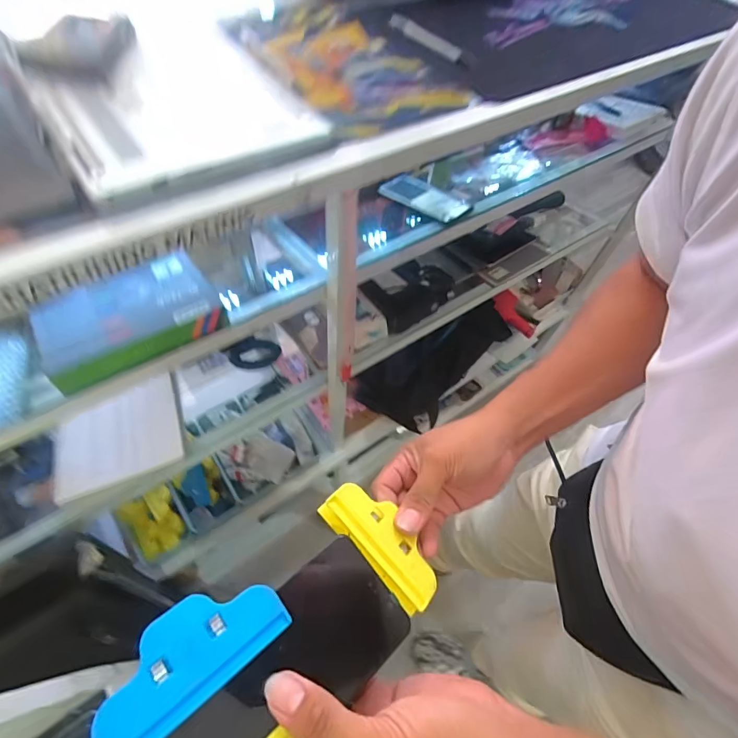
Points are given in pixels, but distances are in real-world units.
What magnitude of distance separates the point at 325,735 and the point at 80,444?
600mm

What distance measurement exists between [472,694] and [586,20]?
2.882 feet

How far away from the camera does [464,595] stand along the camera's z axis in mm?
1104

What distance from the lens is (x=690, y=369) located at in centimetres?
21.6

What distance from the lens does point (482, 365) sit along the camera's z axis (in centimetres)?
118.4

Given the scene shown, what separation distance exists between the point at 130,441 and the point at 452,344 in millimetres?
768

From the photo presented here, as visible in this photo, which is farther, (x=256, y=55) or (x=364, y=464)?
(x=364, y=464)

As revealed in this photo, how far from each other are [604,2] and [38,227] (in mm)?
887

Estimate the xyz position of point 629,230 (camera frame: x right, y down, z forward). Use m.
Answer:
(0.696, -0.369, 1.104)

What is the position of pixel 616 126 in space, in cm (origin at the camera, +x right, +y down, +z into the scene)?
(52.5, -51.4, 87.6)

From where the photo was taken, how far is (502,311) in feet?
3.911

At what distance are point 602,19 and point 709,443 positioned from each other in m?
0.770

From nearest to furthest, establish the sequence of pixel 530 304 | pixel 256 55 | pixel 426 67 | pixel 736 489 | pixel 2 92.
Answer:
1. pixel 736 489
2. pixel 2 92
3. pixel 256 55
4. pixel 426 67
5. pixel 530 304

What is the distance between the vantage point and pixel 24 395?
41.5 centimetres

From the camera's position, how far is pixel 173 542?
32.94 inches

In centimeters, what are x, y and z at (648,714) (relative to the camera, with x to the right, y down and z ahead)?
(27.8, 34.4, 41.2)

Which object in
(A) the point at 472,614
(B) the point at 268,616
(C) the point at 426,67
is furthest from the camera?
(A) the point at 472,614

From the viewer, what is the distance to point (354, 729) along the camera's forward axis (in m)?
0.206

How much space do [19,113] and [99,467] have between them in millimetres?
473

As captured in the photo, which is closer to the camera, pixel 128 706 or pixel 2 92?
pixel 128 706

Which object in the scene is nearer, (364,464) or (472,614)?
(472,614)

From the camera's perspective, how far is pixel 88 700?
374mm

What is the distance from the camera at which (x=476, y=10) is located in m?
0.709
